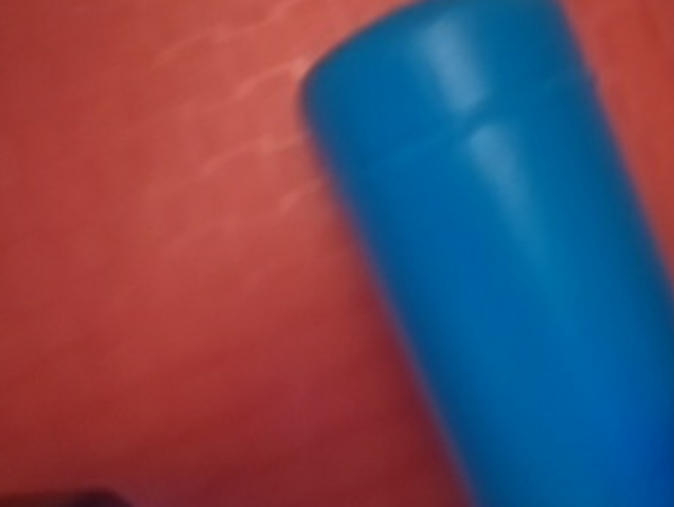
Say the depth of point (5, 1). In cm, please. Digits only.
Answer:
11.0
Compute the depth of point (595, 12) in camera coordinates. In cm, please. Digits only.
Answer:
10.6
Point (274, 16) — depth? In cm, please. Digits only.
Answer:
10.8
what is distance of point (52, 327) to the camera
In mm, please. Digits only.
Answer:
109
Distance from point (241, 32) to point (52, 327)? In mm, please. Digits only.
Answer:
50
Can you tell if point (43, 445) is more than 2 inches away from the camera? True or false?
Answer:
true
